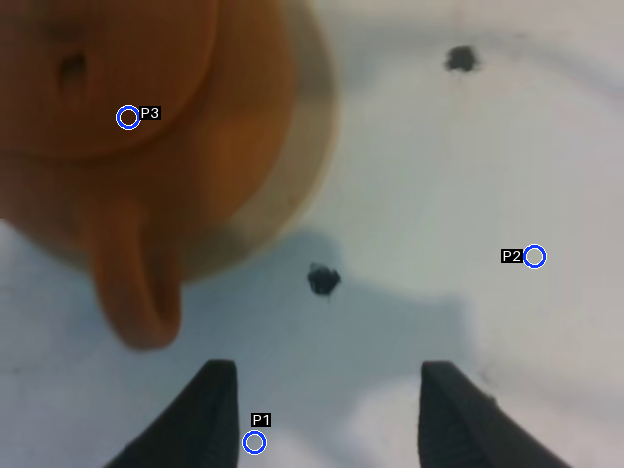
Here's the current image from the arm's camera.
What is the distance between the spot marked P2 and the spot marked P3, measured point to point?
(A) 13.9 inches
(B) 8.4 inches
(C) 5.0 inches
C

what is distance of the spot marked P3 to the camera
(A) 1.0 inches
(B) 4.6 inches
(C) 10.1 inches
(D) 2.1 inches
B

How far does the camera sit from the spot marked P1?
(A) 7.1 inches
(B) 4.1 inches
A

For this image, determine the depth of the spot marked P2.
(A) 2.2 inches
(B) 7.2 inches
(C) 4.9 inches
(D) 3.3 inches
B

